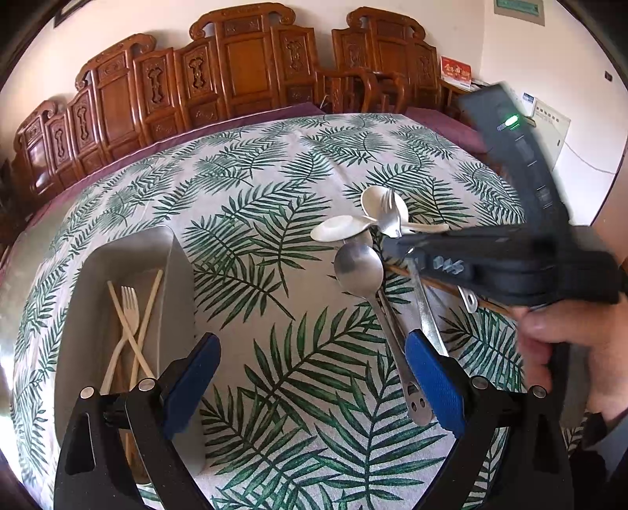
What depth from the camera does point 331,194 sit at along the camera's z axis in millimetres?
295

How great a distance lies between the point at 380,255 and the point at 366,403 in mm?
138

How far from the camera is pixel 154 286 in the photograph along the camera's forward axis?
0.202 metres

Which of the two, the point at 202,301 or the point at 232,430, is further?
the point at 202,301

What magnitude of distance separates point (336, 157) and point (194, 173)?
245mm

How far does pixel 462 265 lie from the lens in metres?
0.095

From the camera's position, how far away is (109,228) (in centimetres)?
28.0

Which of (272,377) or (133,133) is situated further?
(133,133)

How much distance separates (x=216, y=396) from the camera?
14.7cm

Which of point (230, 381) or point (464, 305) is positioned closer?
point (230, 381)

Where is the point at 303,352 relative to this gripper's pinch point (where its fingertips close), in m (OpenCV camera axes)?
(-0.007, 0.029, 0.040)

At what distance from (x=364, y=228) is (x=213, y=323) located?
16.1 cm

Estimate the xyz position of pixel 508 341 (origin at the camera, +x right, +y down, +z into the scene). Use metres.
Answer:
(0.180, 0.069, 0.160)

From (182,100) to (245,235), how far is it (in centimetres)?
110.0

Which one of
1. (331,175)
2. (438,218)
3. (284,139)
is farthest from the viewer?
(284,139)

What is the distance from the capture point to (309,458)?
4.75 inches

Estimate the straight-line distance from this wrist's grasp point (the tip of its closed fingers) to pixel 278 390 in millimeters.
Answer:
61

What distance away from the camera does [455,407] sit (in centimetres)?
6.3

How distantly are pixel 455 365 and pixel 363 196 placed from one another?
0.679 feet

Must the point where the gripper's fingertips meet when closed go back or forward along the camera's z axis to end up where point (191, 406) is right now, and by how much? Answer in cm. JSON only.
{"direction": "back", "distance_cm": 5.6}

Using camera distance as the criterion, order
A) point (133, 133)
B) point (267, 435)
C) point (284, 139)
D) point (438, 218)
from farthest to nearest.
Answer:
point (133, 133) > point (284, 139) > point (438, 218) > point (267, 435)

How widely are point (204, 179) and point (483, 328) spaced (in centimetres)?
41.7

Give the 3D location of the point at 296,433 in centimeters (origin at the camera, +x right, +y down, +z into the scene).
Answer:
(-1.2, 11.0, 13.2)

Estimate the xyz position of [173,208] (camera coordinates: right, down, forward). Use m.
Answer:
(-0.196, -0.081, 0.290)

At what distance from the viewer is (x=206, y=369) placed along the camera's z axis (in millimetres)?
93

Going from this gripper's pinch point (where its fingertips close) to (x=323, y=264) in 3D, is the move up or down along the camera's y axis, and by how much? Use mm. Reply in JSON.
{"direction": "up", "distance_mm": 37}

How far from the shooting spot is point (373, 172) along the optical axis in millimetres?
335
